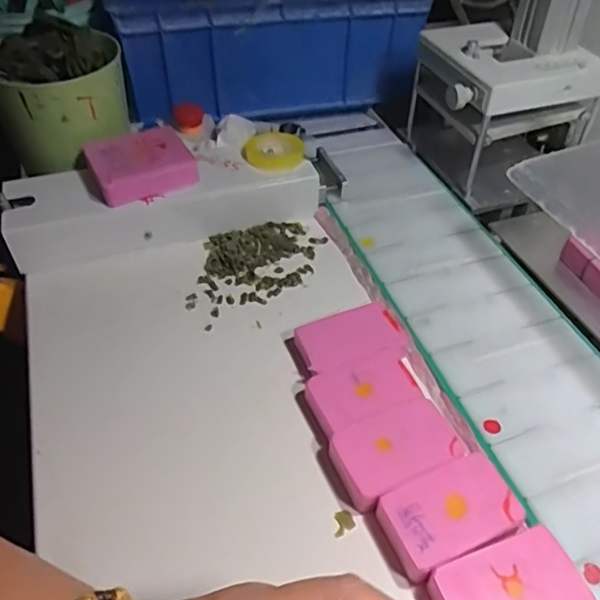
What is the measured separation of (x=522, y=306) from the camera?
432 mm

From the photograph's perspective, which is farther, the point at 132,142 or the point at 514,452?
the point at 132,142

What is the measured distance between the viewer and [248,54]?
606 millimetres

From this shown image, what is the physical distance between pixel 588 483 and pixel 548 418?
4.7 cm

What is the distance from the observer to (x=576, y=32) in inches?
19.98

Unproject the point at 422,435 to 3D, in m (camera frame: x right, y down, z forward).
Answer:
(0.072, 0.080, 0.333)

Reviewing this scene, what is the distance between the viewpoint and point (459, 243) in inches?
18.93

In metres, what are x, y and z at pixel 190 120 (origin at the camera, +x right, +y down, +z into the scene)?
(-0.105, -0.173, 0.551)

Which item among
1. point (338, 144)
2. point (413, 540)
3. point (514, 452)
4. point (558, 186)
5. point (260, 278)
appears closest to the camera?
point (413, 540)

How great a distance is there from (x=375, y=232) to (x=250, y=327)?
145 mm

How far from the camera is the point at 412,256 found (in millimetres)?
469

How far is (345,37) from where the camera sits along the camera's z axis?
24.20 inches

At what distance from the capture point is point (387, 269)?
46.0cm

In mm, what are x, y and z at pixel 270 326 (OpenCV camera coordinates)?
(-22, 20, 430)

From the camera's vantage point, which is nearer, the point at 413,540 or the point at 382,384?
the point at 413,540

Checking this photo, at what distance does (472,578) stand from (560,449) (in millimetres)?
108

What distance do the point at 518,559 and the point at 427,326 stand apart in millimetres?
174

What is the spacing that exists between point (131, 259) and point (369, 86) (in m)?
0.36

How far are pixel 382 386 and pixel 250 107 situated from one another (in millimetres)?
432

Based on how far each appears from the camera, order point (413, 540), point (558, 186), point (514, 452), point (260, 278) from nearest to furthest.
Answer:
point (413, 540)
point (514, 452)
point (558, 186)
point (260, 278)

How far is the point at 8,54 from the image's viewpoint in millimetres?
438

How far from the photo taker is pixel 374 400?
353 millimetres

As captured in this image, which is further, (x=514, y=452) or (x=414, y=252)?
(x=414, y=252)
